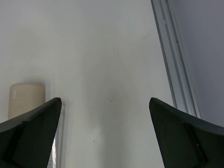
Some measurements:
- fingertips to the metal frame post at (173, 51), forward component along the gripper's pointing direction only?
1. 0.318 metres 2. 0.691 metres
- 1
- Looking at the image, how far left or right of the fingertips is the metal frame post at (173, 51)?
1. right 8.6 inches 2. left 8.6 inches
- 1
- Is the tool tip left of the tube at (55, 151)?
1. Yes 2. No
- 2
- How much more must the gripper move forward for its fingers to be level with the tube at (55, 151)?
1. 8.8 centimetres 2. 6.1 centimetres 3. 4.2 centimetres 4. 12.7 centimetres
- 3
